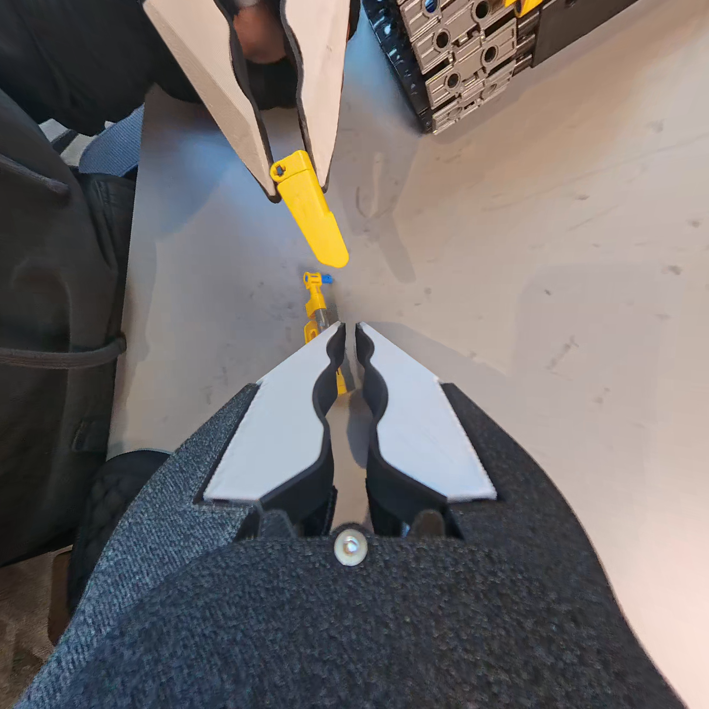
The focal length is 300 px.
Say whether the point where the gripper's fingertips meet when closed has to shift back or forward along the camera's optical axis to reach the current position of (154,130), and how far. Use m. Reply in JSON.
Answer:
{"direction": "forward", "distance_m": 0.113}

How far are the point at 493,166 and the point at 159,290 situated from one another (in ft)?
0.801

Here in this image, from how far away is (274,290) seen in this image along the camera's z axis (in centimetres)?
19.3

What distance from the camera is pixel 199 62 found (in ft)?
0.323

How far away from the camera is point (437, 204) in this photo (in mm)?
159

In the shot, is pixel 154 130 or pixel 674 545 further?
pixel 154 130

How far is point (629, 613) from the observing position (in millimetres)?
110

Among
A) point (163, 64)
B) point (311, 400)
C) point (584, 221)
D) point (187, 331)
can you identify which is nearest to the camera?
point (311, 400)

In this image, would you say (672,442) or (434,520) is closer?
(434,520)

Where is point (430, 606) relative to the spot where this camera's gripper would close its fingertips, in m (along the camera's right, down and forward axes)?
(0.011, 0.052, -0.108)

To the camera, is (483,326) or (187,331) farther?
(187,331)

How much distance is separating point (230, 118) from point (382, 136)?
10.4 cm

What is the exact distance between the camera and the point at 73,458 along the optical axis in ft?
0.712

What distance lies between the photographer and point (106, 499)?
0.647 feet

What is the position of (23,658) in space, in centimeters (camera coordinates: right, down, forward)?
(-146.8, 135.0, 132.1)

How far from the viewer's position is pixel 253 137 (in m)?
0.106

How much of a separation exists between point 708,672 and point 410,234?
0.205 meters

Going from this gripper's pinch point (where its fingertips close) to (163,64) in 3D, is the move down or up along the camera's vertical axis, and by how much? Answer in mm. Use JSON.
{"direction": "up", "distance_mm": 219}

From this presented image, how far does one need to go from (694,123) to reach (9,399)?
0.387m

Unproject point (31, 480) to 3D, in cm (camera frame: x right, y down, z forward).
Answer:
(-23.1, 9.0, 21.3)

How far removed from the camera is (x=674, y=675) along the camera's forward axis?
4.08 inches

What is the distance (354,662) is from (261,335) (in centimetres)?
17.2

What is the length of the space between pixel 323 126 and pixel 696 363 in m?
0.165

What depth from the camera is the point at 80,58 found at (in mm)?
238

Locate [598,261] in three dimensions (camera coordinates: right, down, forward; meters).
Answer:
(0.105, -0.040, 0.128)

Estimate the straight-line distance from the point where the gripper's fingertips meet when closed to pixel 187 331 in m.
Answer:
0.140

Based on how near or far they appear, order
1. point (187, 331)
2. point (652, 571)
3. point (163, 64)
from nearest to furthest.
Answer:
1. point (652, 571)
2. point (187, 331)
3. point (163, 64)
